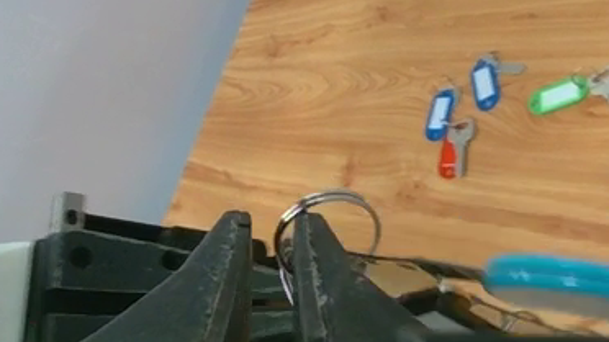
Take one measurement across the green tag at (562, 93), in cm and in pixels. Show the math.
Actual size ≈ 4.6 cm
Edge pixels: (528, 106), (587, 85)
Apparent size = √((587 - 528)² + (106 - 85)²) = 63 px
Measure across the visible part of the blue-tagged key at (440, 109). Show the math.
Actual size ≈ 5.0 cm
Edge pixels: (431, 139), (448, 86)
Apparent size = √((448 - 431)² + (139 - 86)²) = 56 px
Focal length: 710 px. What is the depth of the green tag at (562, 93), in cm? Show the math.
Depth = focal length × actual size / apparent size = 710 × 4.6 / 63 = 51.8 cm
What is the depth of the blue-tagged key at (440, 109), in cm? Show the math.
Depth = focal length × actual size / apparent size = 710 × 5.0 / 56 = 63.4 cm
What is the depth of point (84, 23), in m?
0.91
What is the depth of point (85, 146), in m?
0.92
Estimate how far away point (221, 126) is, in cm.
91.7
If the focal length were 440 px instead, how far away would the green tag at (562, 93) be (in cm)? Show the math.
Depth = focal length × actual size / apparent size = 440 × 4.6 / 63 = 32.1 cm
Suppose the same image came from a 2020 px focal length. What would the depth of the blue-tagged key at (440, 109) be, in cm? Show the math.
Depth = focal length × actual size / apparent size = 2020 × 5.0 / 56 = 180.4 cm
